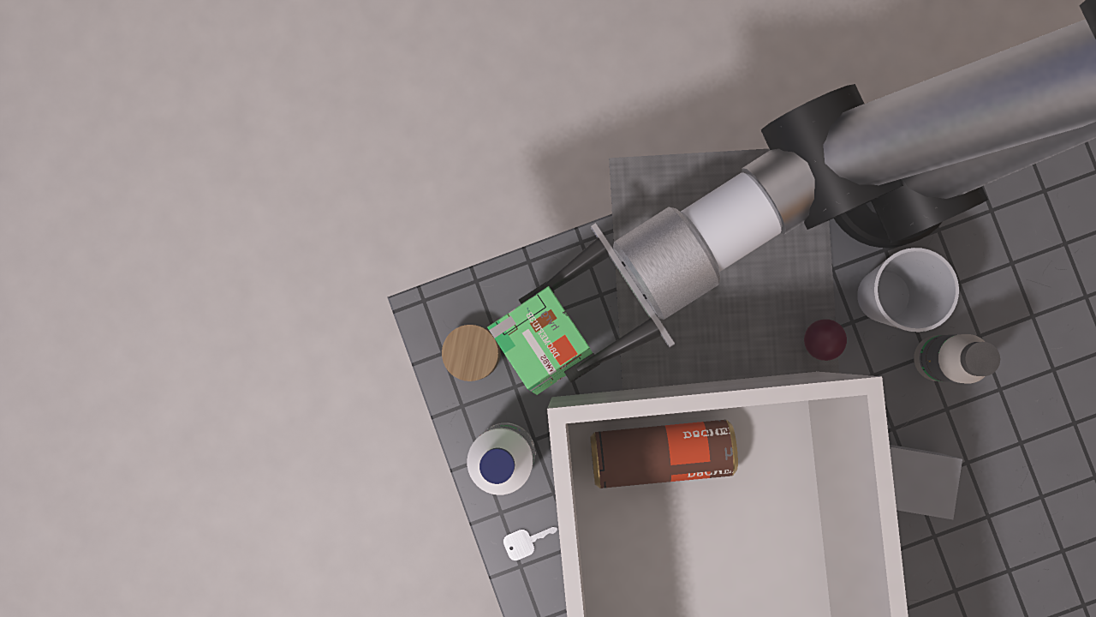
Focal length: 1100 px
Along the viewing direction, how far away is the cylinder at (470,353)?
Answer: roughly 104.0 centimeters
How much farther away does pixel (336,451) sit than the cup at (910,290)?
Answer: roughly 61.3 centimeters
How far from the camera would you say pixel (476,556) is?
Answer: roughly 166.4 centimeters
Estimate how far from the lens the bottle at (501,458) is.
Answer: roughly 94.2 centimeters
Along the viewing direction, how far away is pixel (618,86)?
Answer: roughly 168.8 centimeters
